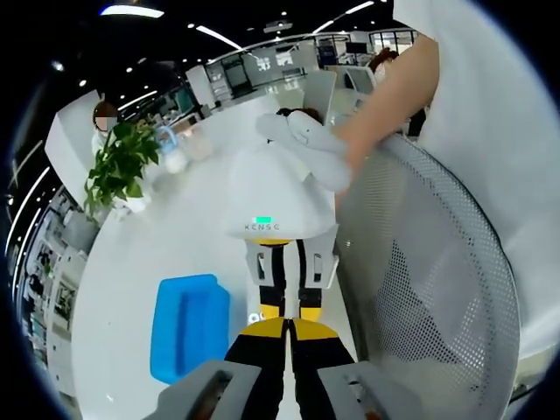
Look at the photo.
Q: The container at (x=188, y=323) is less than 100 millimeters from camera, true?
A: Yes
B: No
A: B: No
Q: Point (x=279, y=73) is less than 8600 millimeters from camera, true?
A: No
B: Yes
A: B: Yes
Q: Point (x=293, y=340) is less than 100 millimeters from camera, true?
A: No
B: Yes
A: B: Yes
